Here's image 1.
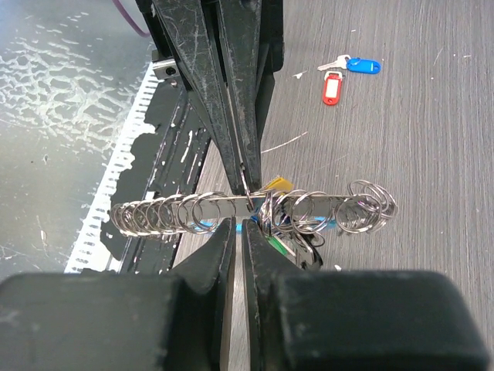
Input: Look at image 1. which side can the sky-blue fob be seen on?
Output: Right
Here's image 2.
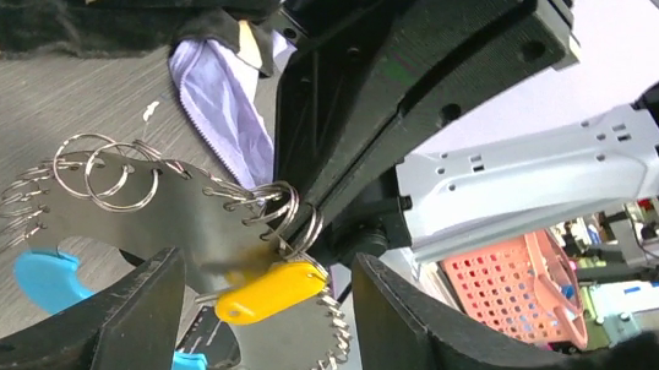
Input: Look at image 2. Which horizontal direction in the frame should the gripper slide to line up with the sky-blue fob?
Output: Left
